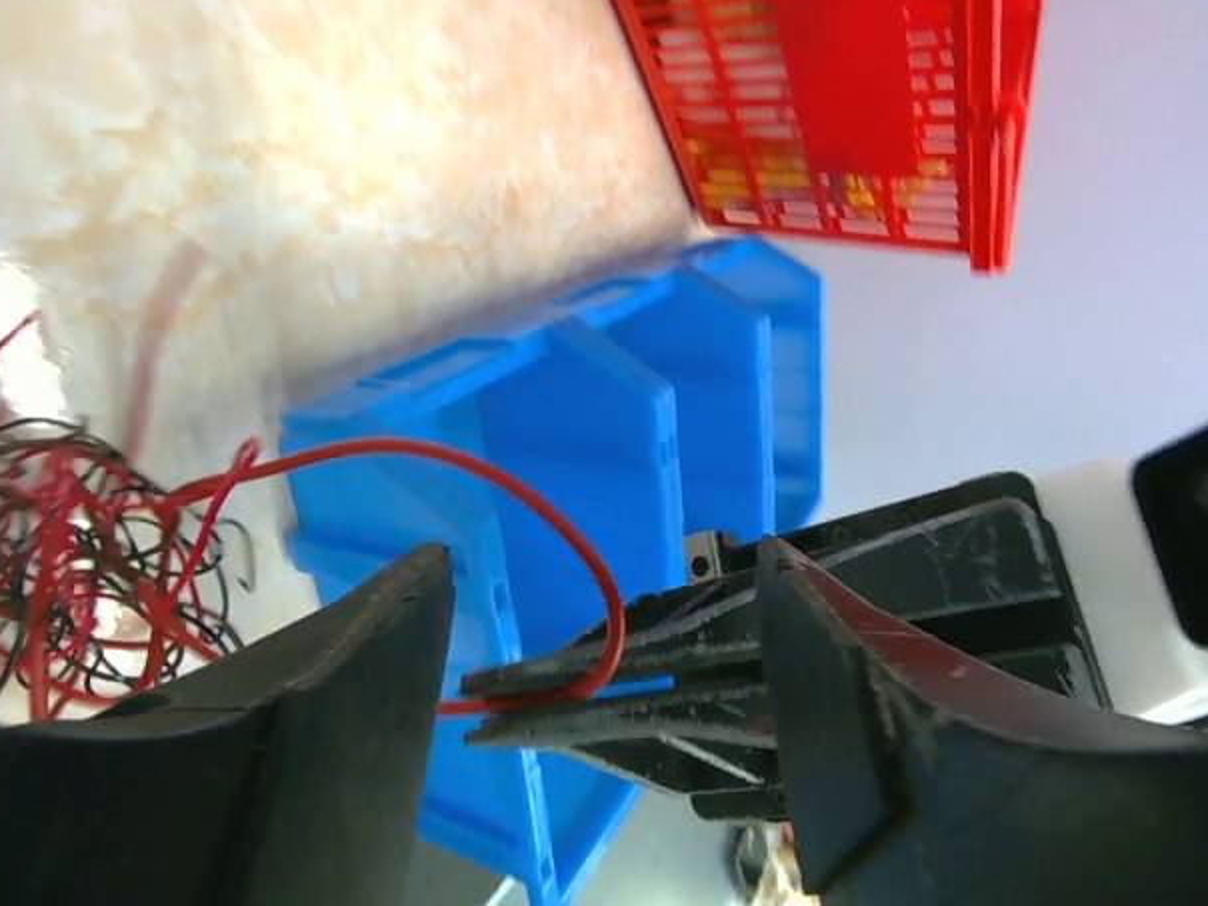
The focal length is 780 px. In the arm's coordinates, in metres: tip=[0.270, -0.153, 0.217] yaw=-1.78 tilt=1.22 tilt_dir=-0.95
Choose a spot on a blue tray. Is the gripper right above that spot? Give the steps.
Blue tray: at (655, 399)
Going straight down, the gripper lands at: (52, 489)
Error right in the picture: about 0.215 m
Error up in the picture: about 0.024 m
Picture right, in the arm's axes = (cos(yaw), sin(yaw)) = (cos(-1.78), sin(-1.78)) = (-0.208, -0.978)
Picture up, in the arm's axes = (-sin(yaw), cos(yaw)) = (0.978, -0.208)
Move = error right * picture right + error up * picture up = 0.215 * (-0.208, -0.978) + 0.024 * (0.978, -0.208) = (-0.021, -0.215) m
New position = tip + move = (0.270, -0.153) + (-0.021, -0.215) = (0.249, -0.368) m
Length of the move = sqrt((-0.021)^2 + (-0.215)^2) = 0.216 m
Lined up (within 0.02 m)? 0.216 >= 0.02, so no
